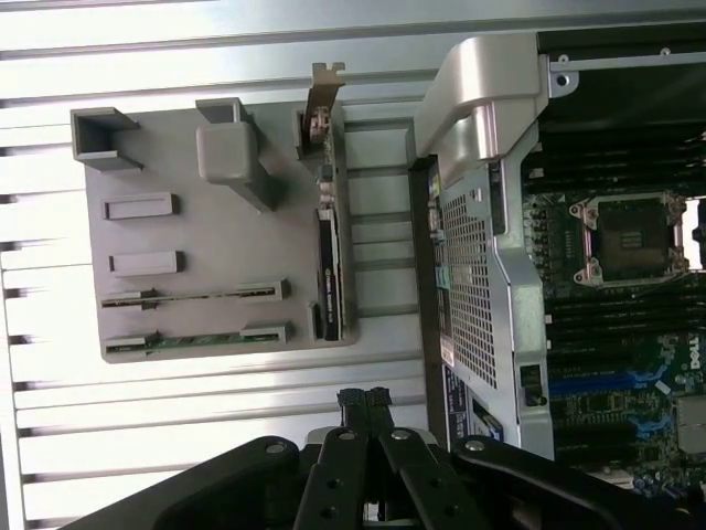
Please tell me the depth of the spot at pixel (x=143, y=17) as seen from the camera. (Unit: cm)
36
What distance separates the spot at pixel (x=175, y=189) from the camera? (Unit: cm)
36
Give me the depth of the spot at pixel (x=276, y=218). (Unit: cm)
36
